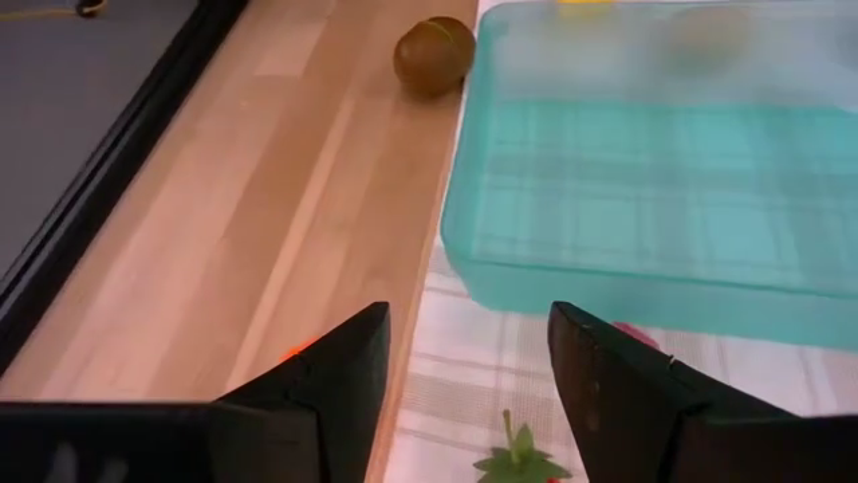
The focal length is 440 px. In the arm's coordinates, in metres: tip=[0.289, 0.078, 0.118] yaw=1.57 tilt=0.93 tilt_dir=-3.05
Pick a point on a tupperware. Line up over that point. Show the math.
Tupperware: pixel (656, 201)
Spot straight below the gripper: (486, 421)
Gap right in the picture ≈ 0.111 m
Gap up in the picture ≈ 0.122 m
Picture right, in the arm's axes = (cos(yaw), sin(yaw)) = (cos(1.57), sin(1.57)) = (0.001, 1.000)
Picture up, in the arm's axes = (-sin(yaw), cos(yaw)) = (-1.000, 0.001)
Move = gap right · picture right + gap up · picture up = 0.111 · (0.001, 1.000) + 0.122 · (-1.000, 0.001) = (-0.122, 0.111) m
Target = tip + move = (0.289, 0.078) + (-0.122, 0.111) = (0.167, 0.189) m
Distance to move = √((-0.122)² + 0.111²) = 0.165 m
Already lined up (within 0.02 m)? 0.165 ≥ 0.02, so no
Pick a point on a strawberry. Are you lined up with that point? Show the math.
Strawberry: pixel (516, 463)
Spot straight below the gripper: (486, 421)
Gap right in the picture ≈ 0.012 m
Gap up in the picture ≈ -0.019 m
Picture right, in the arm's axes = (cos(yaw), sin(yaw)) = (cos(1.57), sin(1.57)) = (0.001, 1.000)
Picture up, in the arm's axes = (-sin(yaw), cos(yaw)) = (-1.000, 0.001)
Move = gap right · picture right + gap up · picture up = 0.012 · (0.001, 1.000) + (-0.019) · (-1.000, 0.001) = (0.019, 0.012) m
Target = tip + move = (0.289, 0.078) + (0.019, 0.012) = (0.308, 0.090) m
Distance to move = √(0.019² + 0.012²) = 0.022 m
Lined up (within 0.02 m)? 0.022 ≥ 0.02, so no
